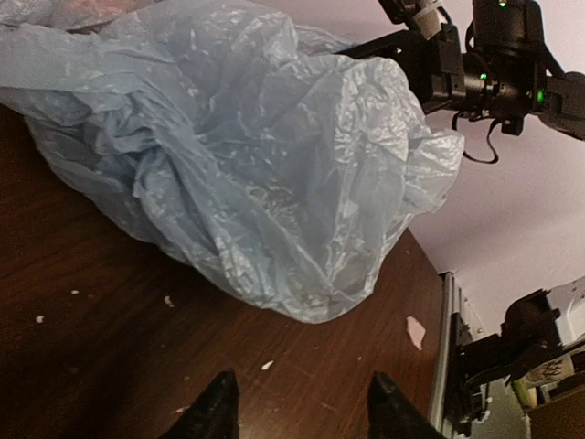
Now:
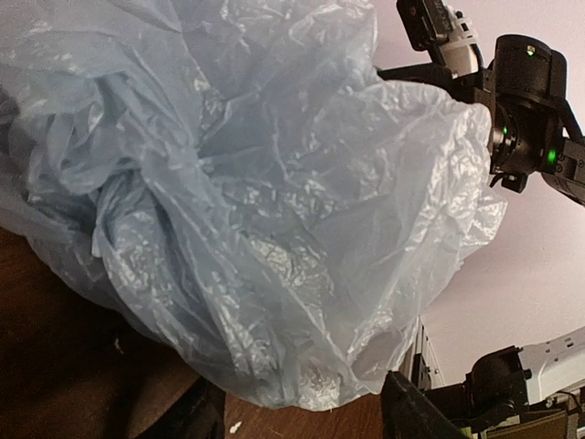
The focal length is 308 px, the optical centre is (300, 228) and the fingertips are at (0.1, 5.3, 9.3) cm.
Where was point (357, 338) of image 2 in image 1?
[333, 256]
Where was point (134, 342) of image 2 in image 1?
[184, 297]
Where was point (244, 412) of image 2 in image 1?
[275, 354]
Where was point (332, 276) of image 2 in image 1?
[303, 207]
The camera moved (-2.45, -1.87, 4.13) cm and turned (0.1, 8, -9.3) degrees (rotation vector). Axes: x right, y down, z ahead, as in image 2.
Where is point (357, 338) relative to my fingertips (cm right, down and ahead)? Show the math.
In image 1: (333, 256)
Lens distortion: small
Without the rotation = (333, 256) rotated by (-0.1, -8, 9.3) degrees = (285, 258)
Shift in y = 258 - 338 = -80 px
Pixels from centre = 258 - 228 = 30 px
Depth = (focal length * move down - pixels from centre * move ahead) / shift = (308 * (-1.87) - 30 * 4.13) / (-80) = (-575.96 - 123.9) / (-80) = -699.86 / (-80) = 8.7 cm
Right of the camera ≈ 1.7 cm
Down from the camera ≈ 3.3 cm
From the fingertips = (right, down, depth) - fingertips = (1.7, 3.3, 8.7) - (0.1, 5.3, 9.3) = (1.6, -2.0, -0.6) cm
Between the fingers? no
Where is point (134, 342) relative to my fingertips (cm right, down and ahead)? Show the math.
In image 1: (184, 297)
Lens distortion: too large to triangulate
Depth by eye ≈ 10.1 cm
Right of the camera ≈ -6.3 cm
Down from the camera ≈ 4.3 cm
From the fingertips = (right, down, depth) - fingertips = (-6.3, 4.3, 10.1) - (0.1, 5.3, 9.3) = (-6.4, -1.0, 0.8) cm
Between the fingers? no
